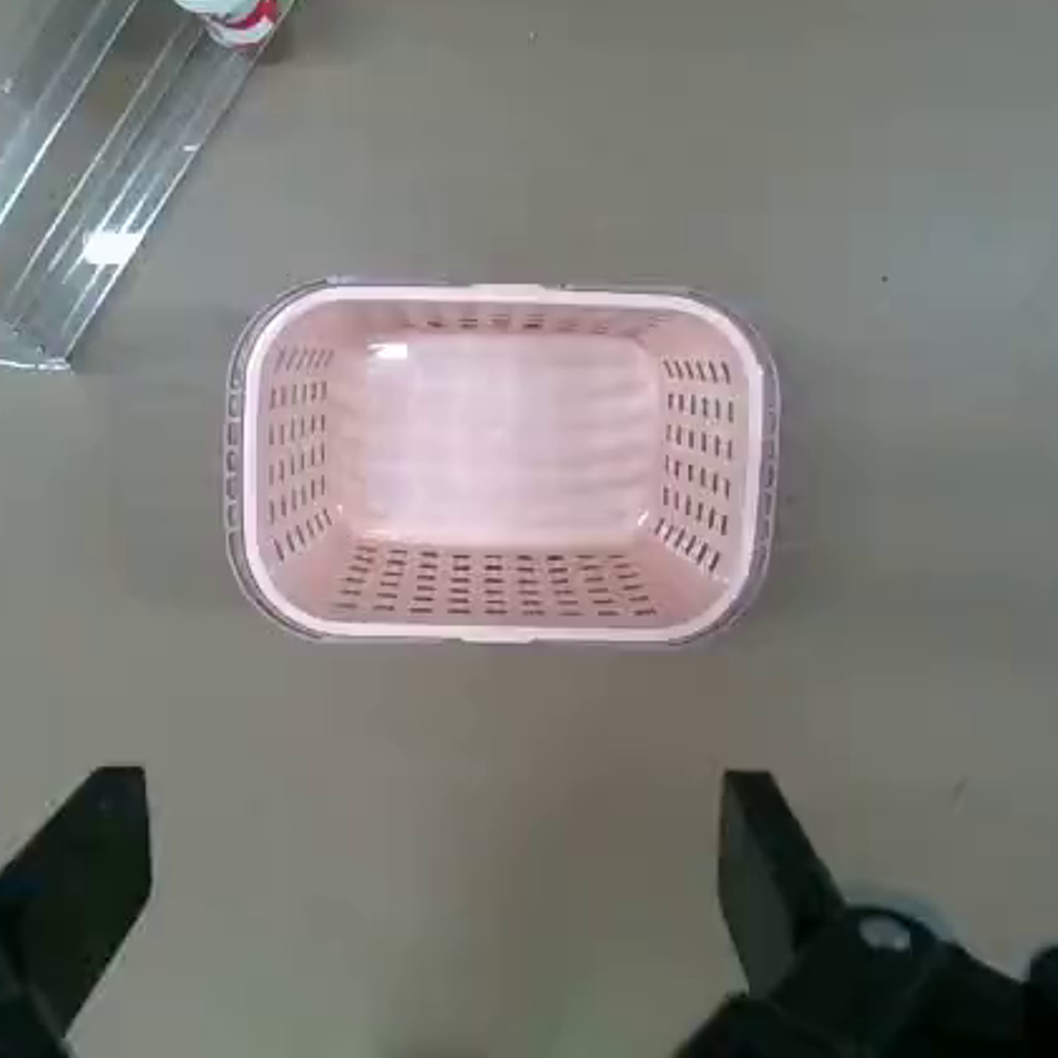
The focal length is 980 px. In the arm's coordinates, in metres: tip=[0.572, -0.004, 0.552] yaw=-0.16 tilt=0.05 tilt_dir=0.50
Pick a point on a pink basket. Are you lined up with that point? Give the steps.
Pink basket: at (503, 609)
Going straight down, the gripper lands at: (462, 467)
Gap right in the picture ≈ 0.025 m
Gap up in the picture ≈ -0.073 m
Picture right, in the arm's axes = (cos(yaw), sin(yaw)) = (cos(-0.16), sin(-0.16)) = (0.987, -0.159)
Picture up, in the arm's axes = (-sin(yaw), cos(yaw)) = (0.159, 0.987)
Move = gap right · picture right + gap up · picture up = 0.025 · (0.987, -0.159) + (-0.073) · (0.159, 0.987) = (0.013, -0.076) m
Target = tip + move = (0.572, -0.004) + (0.013, -0.076) = (0.585, -0.080) m
Length of the move = √(0.013² + (-0.076)²) = 0.077 m
Lined up (within 0.02 m)? 0.077 ≥ 0.02, so no
